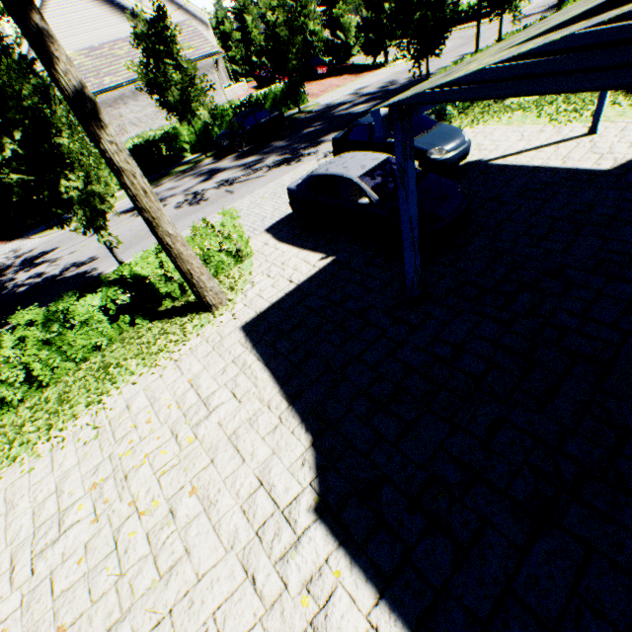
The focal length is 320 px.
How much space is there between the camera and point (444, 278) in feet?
20.8

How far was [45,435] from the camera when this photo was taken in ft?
19.7

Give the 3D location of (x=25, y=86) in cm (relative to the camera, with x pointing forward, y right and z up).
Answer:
(686, -631, 498)

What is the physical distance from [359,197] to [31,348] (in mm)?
7825

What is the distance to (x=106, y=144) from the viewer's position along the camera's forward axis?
5453mm

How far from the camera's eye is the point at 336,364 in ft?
17.9

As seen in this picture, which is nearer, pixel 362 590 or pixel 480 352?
pixel 362 590

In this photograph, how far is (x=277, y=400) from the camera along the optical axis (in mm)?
5230

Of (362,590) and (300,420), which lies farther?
(300,420)

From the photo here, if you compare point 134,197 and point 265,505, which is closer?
point 265,505

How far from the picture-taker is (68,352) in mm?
7141

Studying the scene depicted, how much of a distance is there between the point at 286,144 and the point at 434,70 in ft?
44.9

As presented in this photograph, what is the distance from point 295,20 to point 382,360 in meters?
44.8

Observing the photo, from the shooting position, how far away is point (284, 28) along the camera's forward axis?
18.9 m

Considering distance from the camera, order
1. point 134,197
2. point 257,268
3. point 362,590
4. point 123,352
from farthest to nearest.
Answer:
point 257,268, point 123,352, point 134,197, point 362,590

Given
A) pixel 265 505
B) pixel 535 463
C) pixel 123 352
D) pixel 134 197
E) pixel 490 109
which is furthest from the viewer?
pixel 490 109

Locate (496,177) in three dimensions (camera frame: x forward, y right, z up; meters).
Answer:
(8.86, 5.05, 3.89)

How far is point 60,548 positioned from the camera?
4.36m

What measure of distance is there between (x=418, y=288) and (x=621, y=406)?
3.24 meters

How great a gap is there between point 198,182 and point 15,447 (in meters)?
14.5

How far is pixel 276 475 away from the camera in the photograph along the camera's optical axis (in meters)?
4.32

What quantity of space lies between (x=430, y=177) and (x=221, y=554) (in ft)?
26.3

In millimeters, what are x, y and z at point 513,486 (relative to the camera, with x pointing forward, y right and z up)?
(3547, 2222, -1912)
